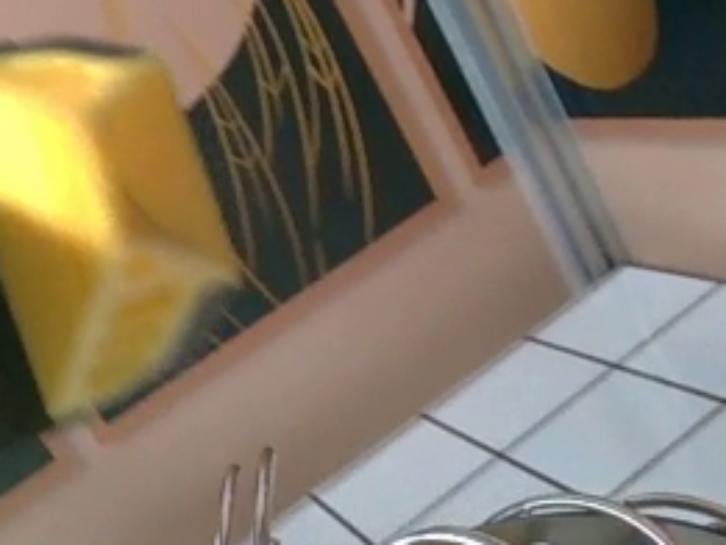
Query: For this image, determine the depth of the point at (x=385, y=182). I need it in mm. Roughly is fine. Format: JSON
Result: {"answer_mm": 845}
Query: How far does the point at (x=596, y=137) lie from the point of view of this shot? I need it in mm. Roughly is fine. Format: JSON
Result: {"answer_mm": 849}
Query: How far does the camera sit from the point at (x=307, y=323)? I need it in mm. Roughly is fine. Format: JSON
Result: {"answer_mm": 832}
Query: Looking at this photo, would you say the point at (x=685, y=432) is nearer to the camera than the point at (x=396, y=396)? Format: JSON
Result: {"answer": true}
